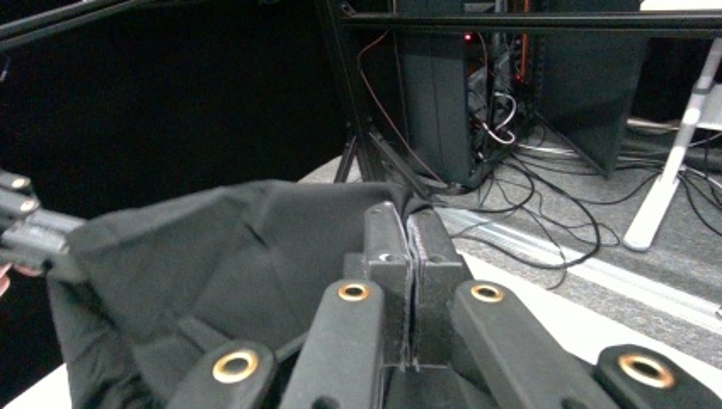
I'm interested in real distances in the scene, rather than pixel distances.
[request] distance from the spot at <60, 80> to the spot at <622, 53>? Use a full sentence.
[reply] A straight line from the spot at <60, 80> to the spot at <622, 53> would be 1.5 m long.
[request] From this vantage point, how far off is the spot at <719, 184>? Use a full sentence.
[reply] The z-distance from the camera to the spot at <719, 184> is 1.3 m.
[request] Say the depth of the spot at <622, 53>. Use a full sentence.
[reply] Along the camera's viewing axis, the spot at <622, 53> is 1.1 m out.
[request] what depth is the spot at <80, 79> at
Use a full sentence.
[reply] In camera coordinates, the spot at <80, 79> has a depth of 0.9 m.
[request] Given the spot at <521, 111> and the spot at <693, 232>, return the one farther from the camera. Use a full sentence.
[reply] Looking at the spot at <521, 111> and the spot at <693, 232>, the one further back is the spot at <521, 111>.
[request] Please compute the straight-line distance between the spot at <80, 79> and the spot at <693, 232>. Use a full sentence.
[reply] The distance from the spot at <80, 79> to the spot at <693, 232> is 1.9 m.
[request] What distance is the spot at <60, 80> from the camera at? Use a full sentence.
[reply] In camera coordinates, the spot at <60, 80> has a depth of 0.9 m.
